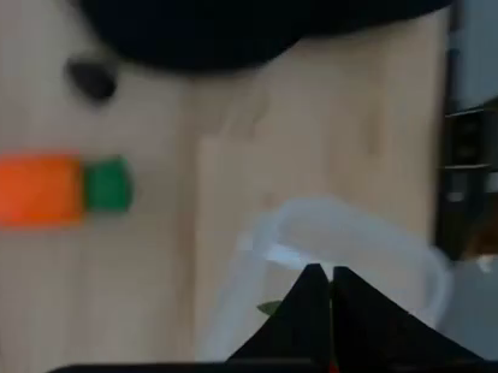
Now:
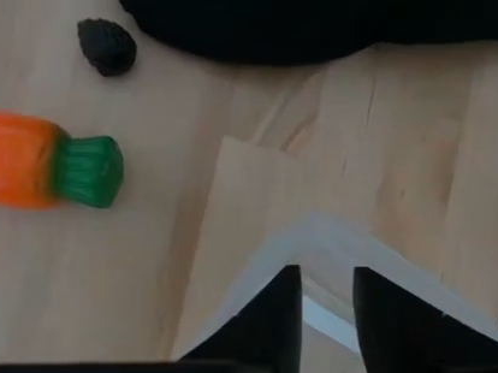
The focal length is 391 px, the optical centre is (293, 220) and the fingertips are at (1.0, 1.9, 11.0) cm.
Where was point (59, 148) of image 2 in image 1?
[86, 177]
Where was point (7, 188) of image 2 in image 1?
[44, 214]
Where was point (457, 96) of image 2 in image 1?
[372, 65]
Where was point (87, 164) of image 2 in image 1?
[110, 185]
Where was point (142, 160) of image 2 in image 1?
[141, 167]
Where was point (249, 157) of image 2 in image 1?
[223, 148]
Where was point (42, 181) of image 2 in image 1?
[71, 203]
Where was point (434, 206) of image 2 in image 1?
[365, 153]
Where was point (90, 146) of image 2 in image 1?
[108, 169]
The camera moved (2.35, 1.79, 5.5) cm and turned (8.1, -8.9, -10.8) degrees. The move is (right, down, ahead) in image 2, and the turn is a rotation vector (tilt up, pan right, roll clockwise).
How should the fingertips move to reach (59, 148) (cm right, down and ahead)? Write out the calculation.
Match in image 1: (86, 177)
Lens distortion: small
Corrected for the turn = (86, 177) rotated by (-8.1, 8.9, 10.8) degrees = (166, 203)
Disparity in x = 166 - 59 = 107 px
Pixels from centre = 166 - 293 = -127 px
Depth = (focal length * move right - pixels from centre * move ahead) / disparity = (391 * 2.35 - (-127) * 5.5) / 107 = (918.85 - (-698.5)) / 107 = 1617.35 / 107 = 15.1 cm
Right of the camera ~ -9.2 cm
Down from the camera ~ -2.8 cm
From the fingertips = (right, down, depth) - fingertips = (-9.2, -2.8, 15.1) - (1.0, 1.9, 11.0) = (-10.2, -4.7, 4.1) cm
Would the fingertips close on that exact spot? no
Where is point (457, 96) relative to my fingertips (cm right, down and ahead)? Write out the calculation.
Match in image 1: (372, 65)
Lens distortion: small
Corrected for the turn = (372, 65) rotated by (-8.1, 8.9, 10.8) degrees = (456, 143)
Disparity in y = 143 - 96 = 47 px
Pixels from centre = 143 - 220 = -77 px
Depth = (focal length * move down - pixels from centre * move ahead) / disparity = (391 * 1.79 - (-77) * 5.5) / 47 = (699.89 - (-423.5)) / 47 = 1123.39 / 47 = 23.9 cm
Right of the camera = (x - centre x) * depth / focal length = (457 - 293) * 23.9 / 391 = 10.0 cm
Down from the camera = (y - centre y) * depth / focal length = (96 - 220) * 23.9 / 391 = -7.6 cm
From the fingertips = (right, down, depth) - fingertips = (10.0, -7.6, 23.9) - (1.0, 1.9, 11.0) = (9.0, -9.5, 12.9) cm
Would the fingertips close on that exact spot? no
